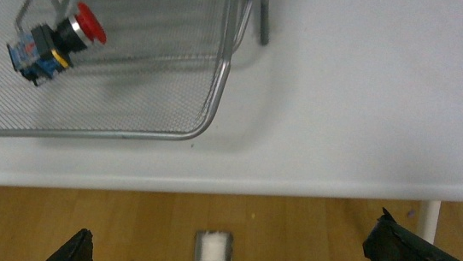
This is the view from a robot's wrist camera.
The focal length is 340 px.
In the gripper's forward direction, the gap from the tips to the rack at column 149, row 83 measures 30 cm.
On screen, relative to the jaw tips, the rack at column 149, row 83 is higher.
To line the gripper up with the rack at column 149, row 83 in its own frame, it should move 6 cm to the left and 5 cm down.
